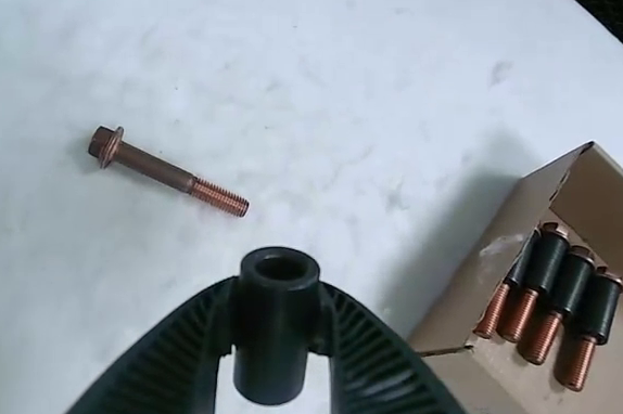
Question: Say how far the black sleeve located at (x=275, y=321) is from the bolt located at (x=166, y=170). Use cm. Reply in plain English.
Answer: Just about 12.2 cm.

Question: What's the physical length of the black sleeve in cm? Reply in plain English.
Answer: Roughly 4.1 cm.

Question: Quick one: is the black sleeve under 1 cm wide? (Y/N)
Answer: N

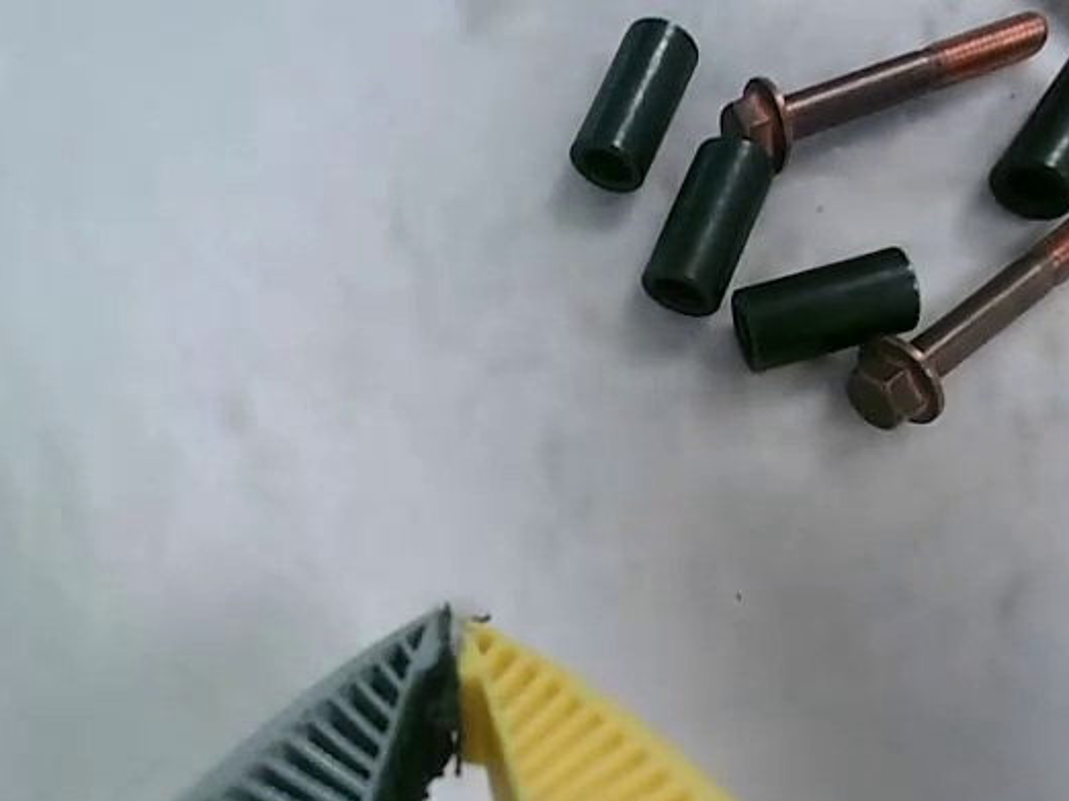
Question: What's the physical length of the sleeves in cm? Reply in plain English.
Answer: Roughly 3.5 cm.

